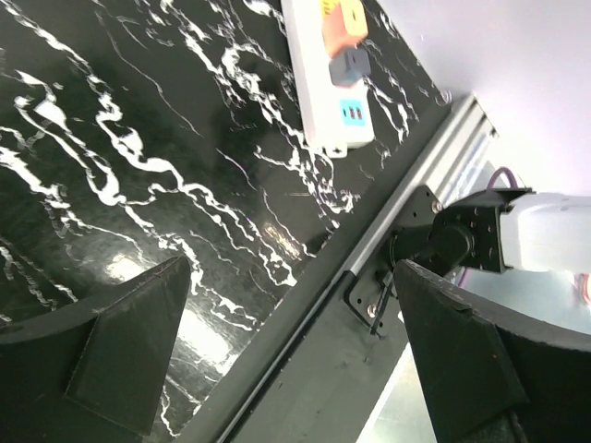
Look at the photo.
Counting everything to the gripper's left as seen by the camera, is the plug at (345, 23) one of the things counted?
no
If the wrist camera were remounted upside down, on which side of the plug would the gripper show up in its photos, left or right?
right
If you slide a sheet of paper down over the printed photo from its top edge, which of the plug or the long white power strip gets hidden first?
the plug
